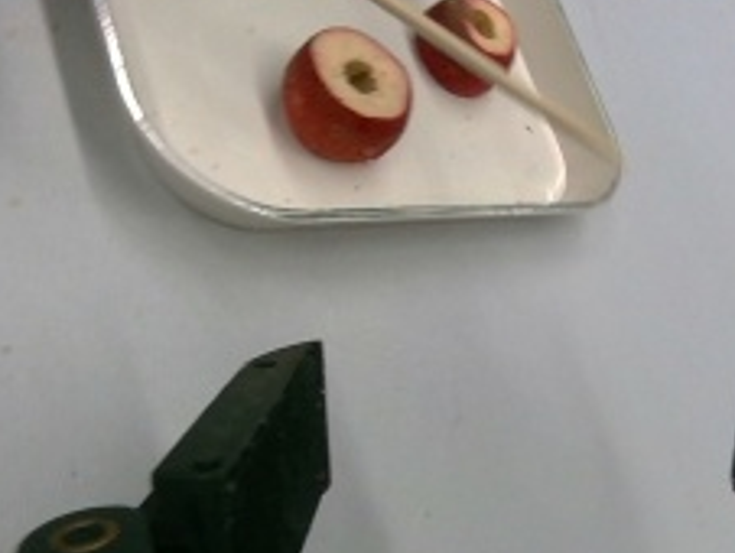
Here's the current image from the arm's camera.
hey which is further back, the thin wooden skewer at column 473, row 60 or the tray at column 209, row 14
The thin wooden skewer
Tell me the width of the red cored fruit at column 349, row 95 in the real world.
2.9 cm
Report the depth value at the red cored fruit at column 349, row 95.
16.1 cm
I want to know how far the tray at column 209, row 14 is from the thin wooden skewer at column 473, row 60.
7.0 cm
